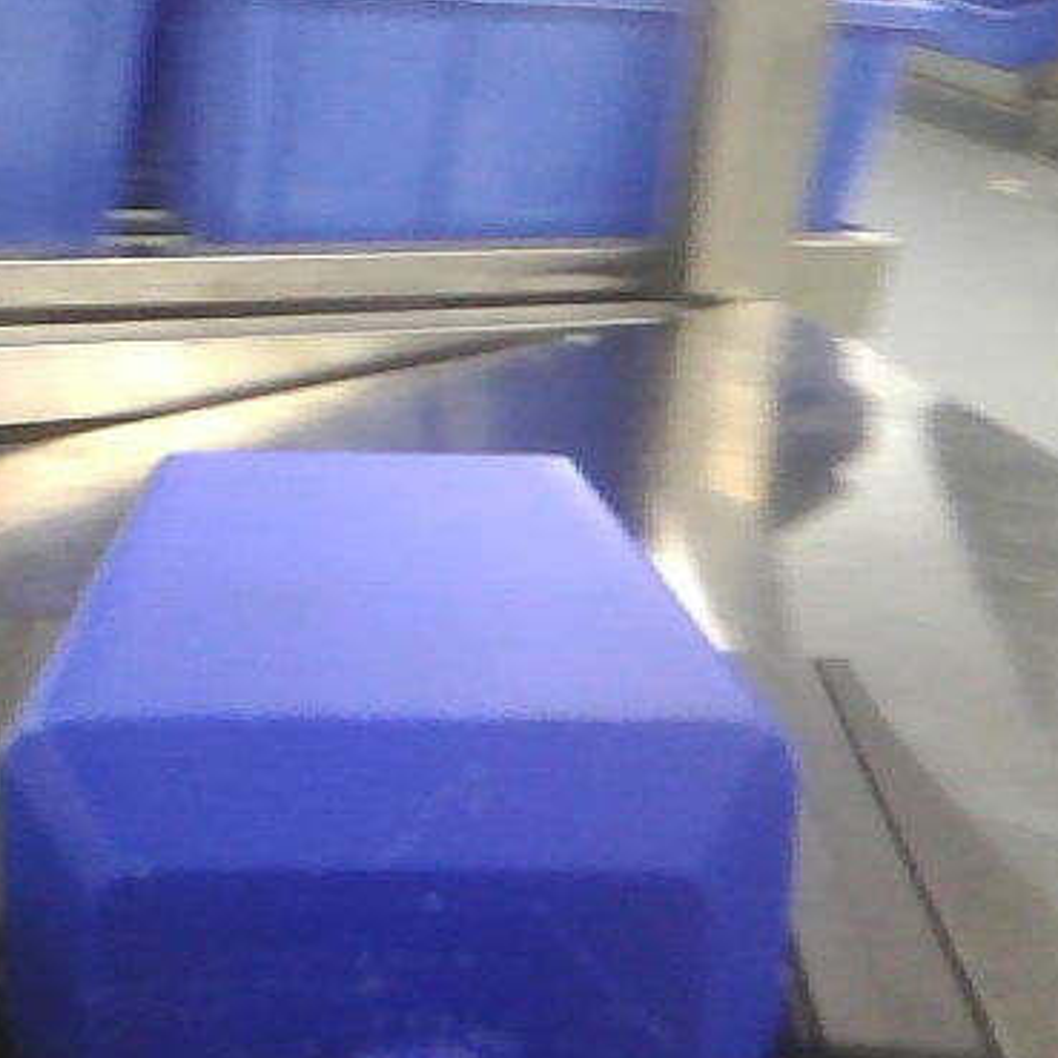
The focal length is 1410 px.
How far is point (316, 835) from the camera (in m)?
0.073
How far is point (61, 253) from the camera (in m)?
0.713
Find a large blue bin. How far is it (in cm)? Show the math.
Position in the image: (399, 807)
Opposite edges: (1, 817), (792, 817)
Size in the image = 792 - 1 = 791 px
True size ≈ 4.2 cm
Depth = focal length * true size / size in the image = 1410 * 4.2 / 791 = 7.5 cm
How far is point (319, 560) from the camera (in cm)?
10.2
